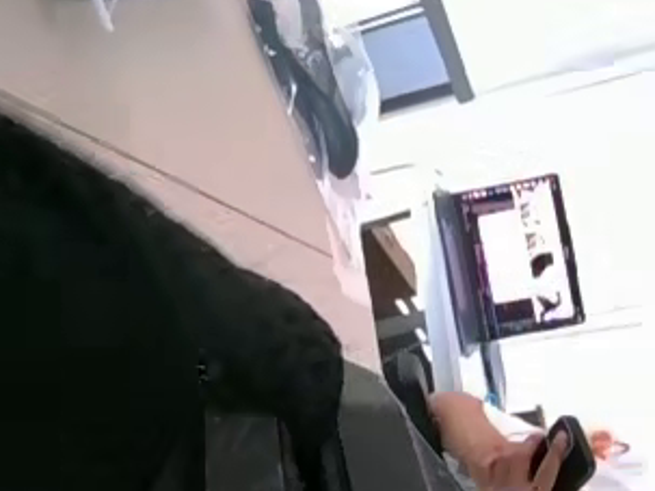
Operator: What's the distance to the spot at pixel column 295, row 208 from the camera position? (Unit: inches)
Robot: About 21.5 in.
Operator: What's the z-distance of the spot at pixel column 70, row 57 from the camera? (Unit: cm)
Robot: 30.3 cm, roughly.
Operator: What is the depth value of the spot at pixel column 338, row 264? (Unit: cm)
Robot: Roughly 61.8 cm from the viewpoint.
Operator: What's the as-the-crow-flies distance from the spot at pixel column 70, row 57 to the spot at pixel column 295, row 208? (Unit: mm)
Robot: I'd say 258 mm.
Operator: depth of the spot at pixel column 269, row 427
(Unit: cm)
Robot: It's roughly 7.6 cm from the lens.
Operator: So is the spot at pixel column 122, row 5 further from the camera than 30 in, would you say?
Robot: nope
